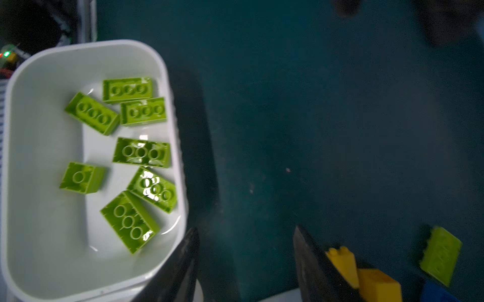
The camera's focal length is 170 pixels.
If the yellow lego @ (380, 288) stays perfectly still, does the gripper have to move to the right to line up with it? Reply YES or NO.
YES
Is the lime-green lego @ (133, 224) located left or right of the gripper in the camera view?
Left
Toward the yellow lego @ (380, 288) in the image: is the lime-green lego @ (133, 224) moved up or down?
Down
